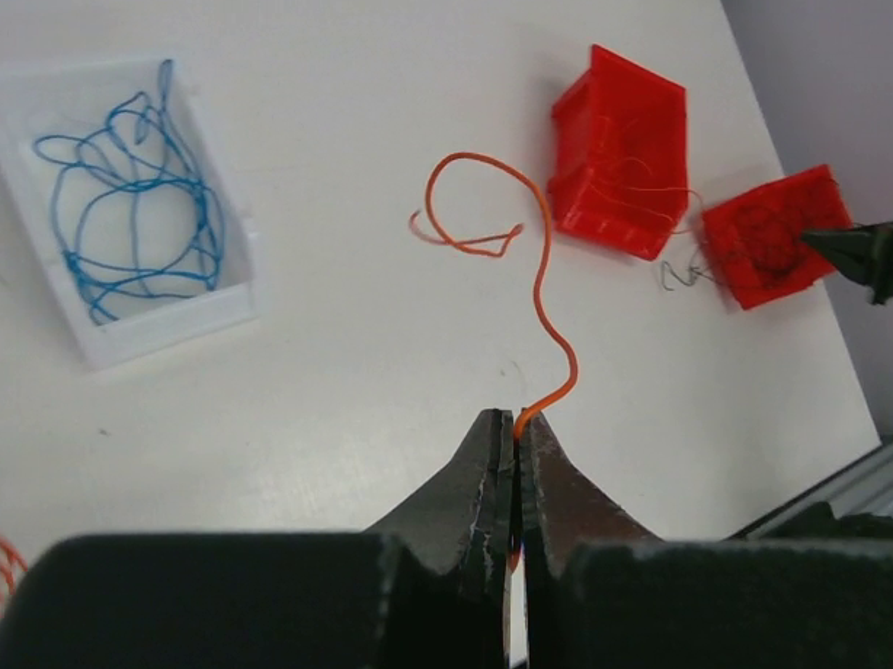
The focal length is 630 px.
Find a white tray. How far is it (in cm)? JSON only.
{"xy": [103, 341], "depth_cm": 39.2}
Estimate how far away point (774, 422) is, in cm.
72.6
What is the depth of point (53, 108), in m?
0.398
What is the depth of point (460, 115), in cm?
61.0
